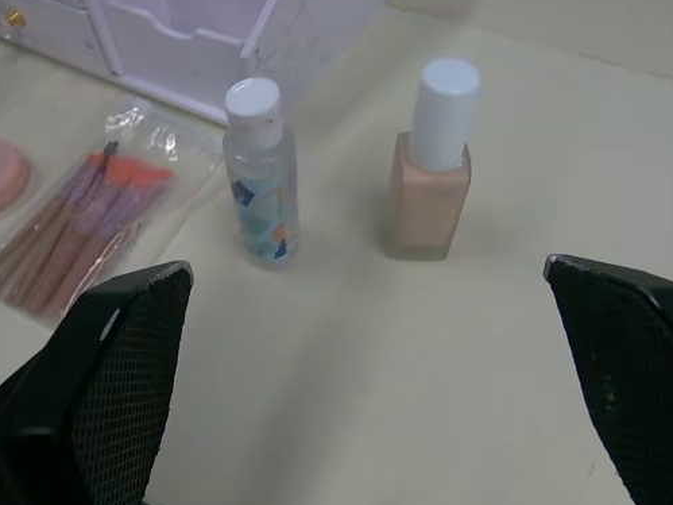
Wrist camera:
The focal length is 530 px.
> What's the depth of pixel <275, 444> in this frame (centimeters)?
Its depth is about 23.1 centimeters.
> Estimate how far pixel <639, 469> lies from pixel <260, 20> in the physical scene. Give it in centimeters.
About 26.9 centimeters apart.
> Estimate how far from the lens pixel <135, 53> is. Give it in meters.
Approximately 0.327 meters.
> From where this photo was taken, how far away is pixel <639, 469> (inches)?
About 3.0 inches.
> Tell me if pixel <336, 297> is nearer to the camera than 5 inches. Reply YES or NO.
NO.
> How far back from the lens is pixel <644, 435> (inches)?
The depth is 3.0 inches.
